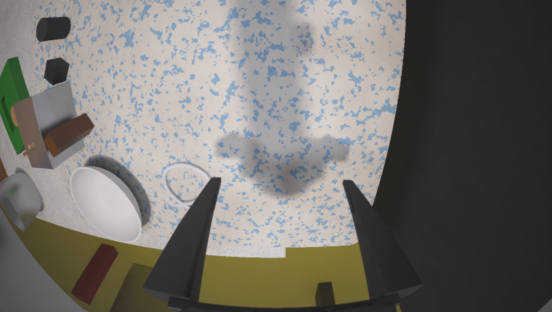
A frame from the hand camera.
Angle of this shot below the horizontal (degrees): 63
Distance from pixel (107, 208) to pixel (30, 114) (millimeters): 205
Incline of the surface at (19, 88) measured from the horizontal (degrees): 89
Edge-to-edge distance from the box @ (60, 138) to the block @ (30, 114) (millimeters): 6
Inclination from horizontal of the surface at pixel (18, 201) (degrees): 87
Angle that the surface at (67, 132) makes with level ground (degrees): 90
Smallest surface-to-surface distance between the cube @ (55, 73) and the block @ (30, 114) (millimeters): 4
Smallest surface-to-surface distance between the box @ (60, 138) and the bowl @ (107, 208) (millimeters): 33
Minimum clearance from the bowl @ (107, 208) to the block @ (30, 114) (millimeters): 20
